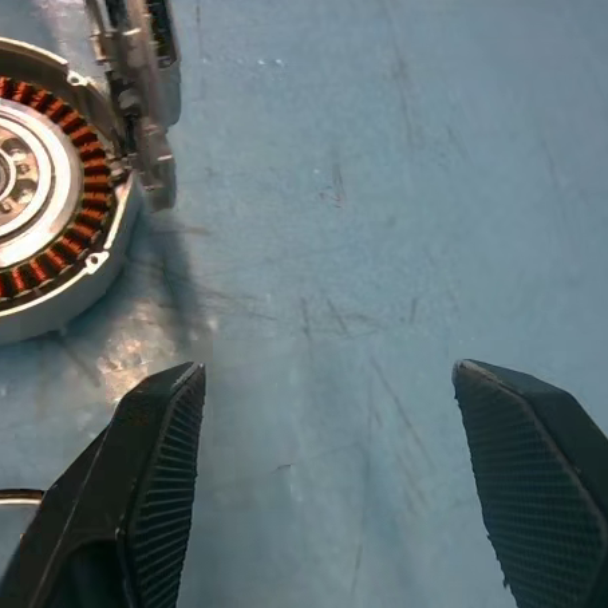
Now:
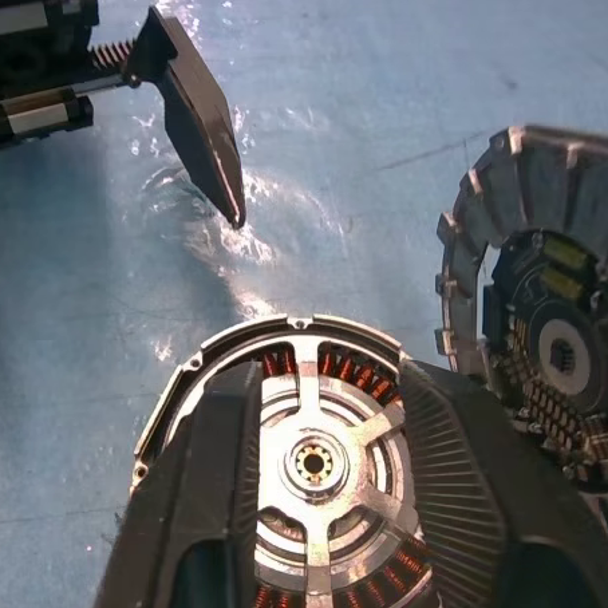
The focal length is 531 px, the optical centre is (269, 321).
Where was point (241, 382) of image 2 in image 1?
on the gripper
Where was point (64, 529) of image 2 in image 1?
out of view
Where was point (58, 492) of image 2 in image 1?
out of view
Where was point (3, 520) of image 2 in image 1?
out of view
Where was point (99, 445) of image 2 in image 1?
out of view
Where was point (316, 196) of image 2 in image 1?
out of view
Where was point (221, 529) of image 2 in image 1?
on the gripper
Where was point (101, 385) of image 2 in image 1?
out of view
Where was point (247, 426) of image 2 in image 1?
on the gripper
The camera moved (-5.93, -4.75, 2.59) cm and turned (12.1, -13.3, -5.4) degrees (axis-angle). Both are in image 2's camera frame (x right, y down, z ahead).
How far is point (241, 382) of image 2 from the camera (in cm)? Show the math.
In image 1: it moves with the camera, so can't triangulate
Depth ≈ 8.8 cm
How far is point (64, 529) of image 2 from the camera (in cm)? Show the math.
In image 1: out of view, so can't triangulate
Depth ≈ 16.4 cm
